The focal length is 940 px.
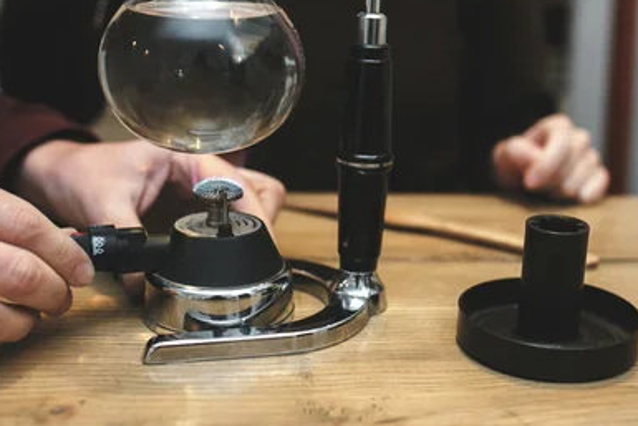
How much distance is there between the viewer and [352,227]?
2.12 ft

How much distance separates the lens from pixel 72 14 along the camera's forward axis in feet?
4.17

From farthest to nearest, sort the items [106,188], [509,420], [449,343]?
[106,188] > [449,343] > [509,420]

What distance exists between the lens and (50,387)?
556 mm

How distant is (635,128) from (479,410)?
82.9 inches

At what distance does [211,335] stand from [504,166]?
0.50 metres

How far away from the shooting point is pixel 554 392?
553mm

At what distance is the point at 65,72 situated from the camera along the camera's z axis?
1301 millimetres

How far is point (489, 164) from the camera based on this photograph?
50.6 inches

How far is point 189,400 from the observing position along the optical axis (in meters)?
0.54

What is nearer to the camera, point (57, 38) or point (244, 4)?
point (244, 4)

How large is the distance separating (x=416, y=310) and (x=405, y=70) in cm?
62

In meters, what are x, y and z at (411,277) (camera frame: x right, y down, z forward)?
(0.07, 0.05, 0.74)

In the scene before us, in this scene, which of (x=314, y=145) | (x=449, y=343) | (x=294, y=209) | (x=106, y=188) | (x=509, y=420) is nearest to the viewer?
(x=509, y=420)

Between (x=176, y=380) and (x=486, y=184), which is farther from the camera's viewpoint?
(x=486, y=184)

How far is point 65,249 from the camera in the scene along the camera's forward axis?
23.0 inches

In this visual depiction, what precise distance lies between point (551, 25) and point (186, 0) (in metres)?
2.01

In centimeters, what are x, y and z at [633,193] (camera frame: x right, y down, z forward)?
(83, -5, 243)

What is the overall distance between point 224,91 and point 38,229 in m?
0.14

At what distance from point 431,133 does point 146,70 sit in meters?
0.76

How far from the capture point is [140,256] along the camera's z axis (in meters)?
0.62

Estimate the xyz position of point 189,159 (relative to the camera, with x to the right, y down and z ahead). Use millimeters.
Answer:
(-104, -43, 766)

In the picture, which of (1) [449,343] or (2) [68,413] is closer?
(2) [68,413]
